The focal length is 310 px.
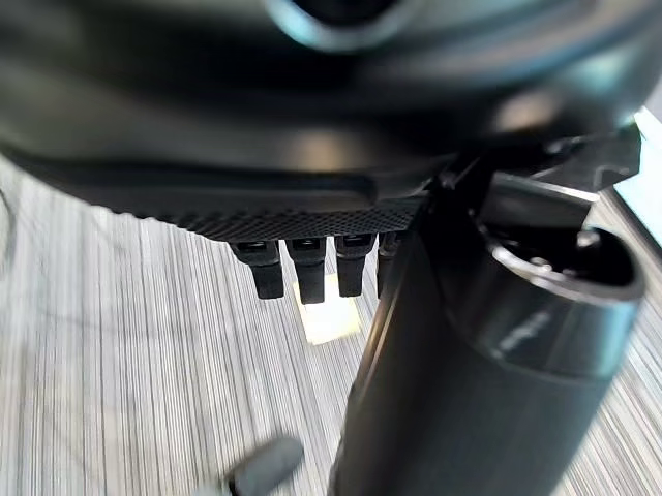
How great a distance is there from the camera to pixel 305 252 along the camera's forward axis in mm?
132

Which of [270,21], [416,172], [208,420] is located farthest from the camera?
[208,420]

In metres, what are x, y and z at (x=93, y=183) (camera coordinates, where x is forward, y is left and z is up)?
(0.060, 0.048, 0.015)

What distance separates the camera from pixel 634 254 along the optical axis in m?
0.06

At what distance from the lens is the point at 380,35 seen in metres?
0.05

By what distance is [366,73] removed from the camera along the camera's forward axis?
0.05 meters

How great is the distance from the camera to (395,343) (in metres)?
0.08

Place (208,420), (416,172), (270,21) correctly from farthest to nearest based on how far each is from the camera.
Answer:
(208,420) → (416,172) → (270,21)

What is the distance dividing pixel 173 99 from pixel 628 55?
7.3 centimetres

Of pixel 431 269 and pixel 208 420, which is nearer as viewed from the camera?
pixel 431 269

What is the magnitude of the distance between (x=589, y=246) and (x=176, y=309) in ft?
2.39

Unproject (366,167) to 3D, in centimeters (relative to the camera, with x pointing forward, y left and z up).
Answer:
(6.1, -0.4, 1.8)

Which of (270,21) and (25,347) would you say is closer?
(270,21)

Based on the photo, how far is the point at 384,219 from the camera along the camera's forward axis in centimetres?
8.4

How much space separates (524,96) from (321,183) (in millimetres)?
38

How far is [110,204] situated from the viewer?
2.63 inches

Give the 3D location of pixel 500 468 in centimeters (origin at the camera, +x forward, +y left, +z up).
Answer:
(7.0, -3.4, -4.6)

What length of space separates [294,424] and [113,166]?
0.61 m

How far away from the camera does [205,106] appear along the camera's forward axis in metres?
0.05

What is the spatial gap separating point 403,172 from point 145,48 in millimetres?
46

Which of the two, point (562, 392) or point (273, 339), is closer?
point (562, 392)

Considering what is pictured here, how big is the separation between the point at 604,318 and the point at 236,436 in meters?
0.64

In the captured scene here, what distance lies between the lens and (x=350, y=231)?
0.306 ft
